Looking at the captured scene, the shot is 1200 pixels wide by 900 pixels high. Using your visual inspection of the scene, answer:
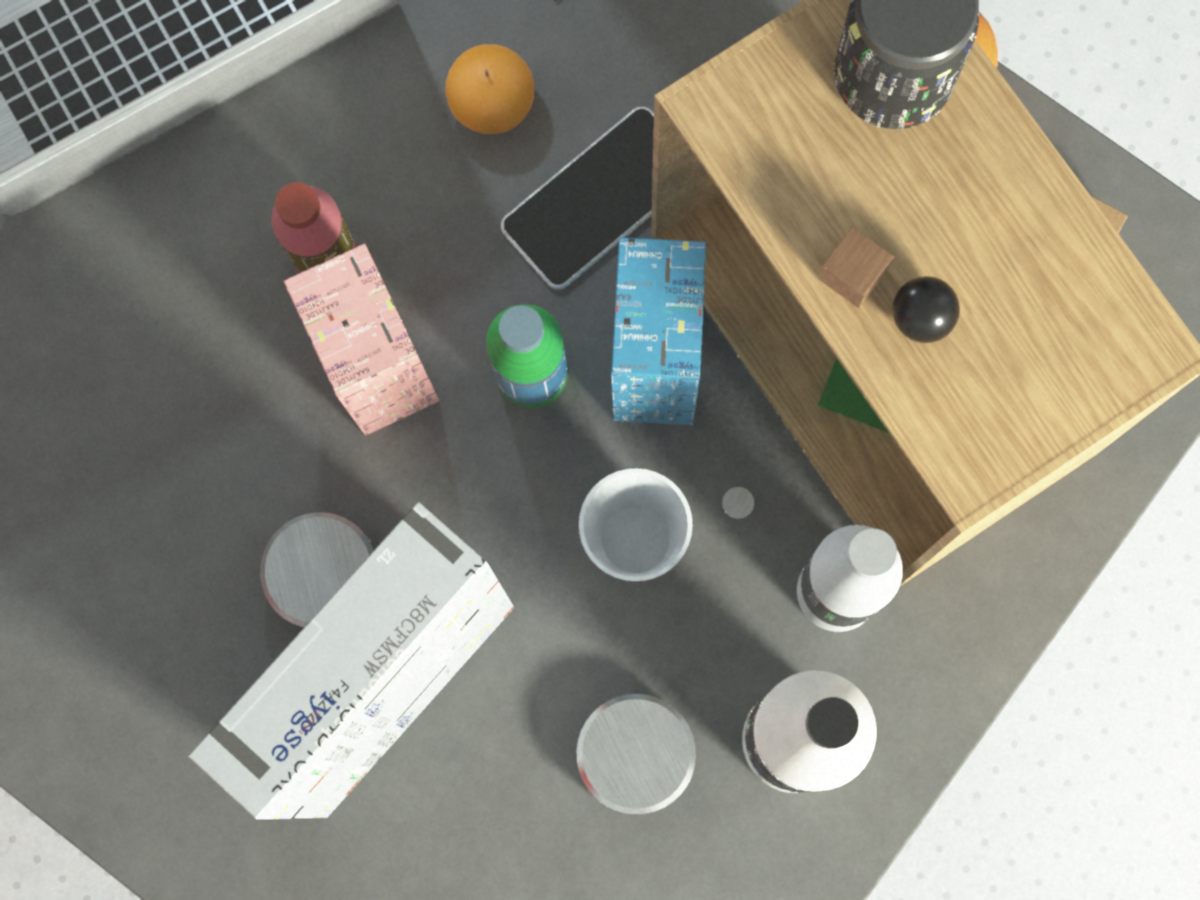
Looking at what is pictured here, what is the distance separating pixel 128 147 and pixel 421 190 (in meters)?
0.221

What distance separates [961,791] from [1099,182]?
36.28 inches

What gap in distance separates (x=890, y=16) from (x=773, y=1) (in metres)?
0.457

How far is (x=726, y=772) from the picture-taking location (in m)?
1.497

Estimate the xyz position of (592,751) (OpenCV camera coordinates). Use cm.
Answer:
(-0.5, 21.5, 146.7)

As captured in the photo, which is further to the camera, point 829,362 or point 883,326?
point 829,362

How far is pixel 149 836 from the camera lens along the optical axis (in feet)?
4.910

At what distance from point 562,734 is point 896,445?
0.326m

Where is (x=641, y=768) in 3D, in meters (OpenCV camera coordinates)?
(0.029, 0.226, 1.464)

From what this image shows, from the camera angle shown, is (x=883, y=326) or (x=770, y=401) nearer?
(x=883, y=326)

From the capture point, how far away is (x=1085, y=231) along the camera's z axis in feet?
4.094

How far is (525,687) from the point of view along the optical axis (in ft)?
4.955

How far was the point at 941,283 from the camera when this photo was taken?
1.209m

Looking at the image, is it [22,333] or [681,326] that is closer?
[681,326]

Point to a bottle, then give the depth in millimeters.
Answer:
(527, 355), 1423 millimeters

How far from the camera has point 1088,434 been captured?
1226mm

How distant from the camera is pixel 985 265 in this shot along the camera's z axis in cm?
124.5

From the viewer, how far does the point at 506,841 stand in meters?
1.491
